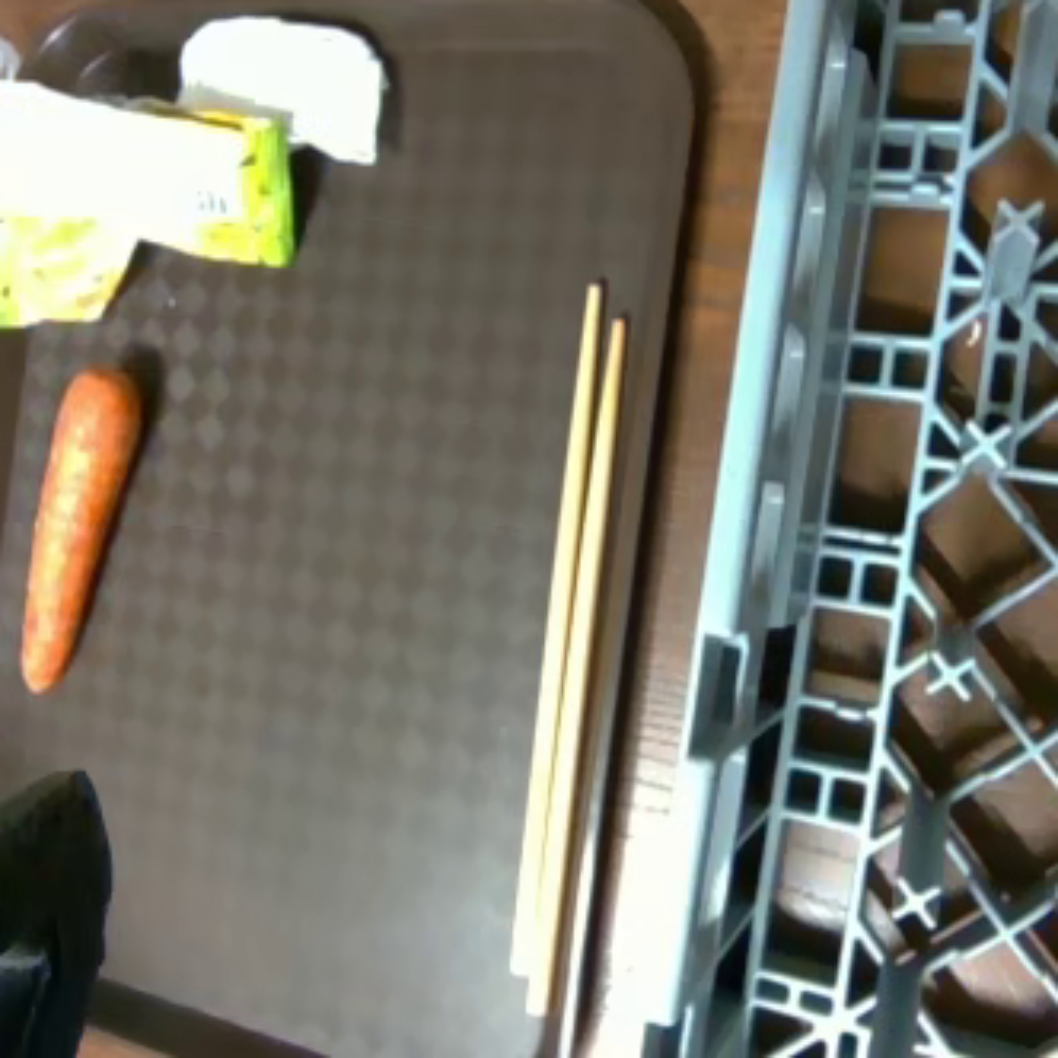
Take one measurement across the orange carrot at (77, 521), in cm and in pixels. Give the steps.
Real span: about 13.7 cm
Endpoints: (39, 693), (111, 370)
Apparent span = sqrt((111 - 39)^2 + (693 - 370)^2) = 331 px
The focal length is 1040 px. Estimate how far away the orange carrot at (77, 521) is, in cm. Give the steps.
Distance from the camera = focal length * real span / apparent span = 1040 * 13.7 / 331 = 43.0 cm
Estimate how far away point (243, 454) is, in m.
0.404
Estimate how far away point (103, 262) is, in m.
0.409
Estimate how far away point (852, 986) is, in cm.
32.0
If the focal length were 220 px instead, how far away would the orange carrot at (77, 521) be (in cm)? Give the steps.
Distance from the camera = focal length * real span / apparent span = 220 * 13.7 / 331 = 9.1 cm
